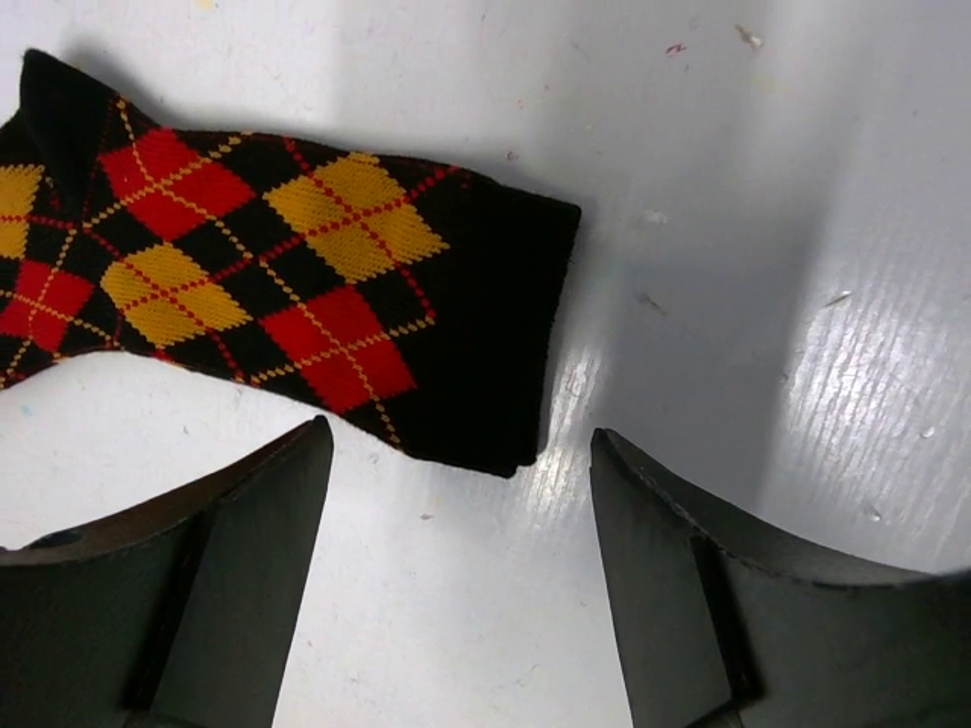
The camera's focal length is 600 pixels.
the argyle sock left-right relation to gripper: left
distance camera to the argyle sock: 16.3 cm
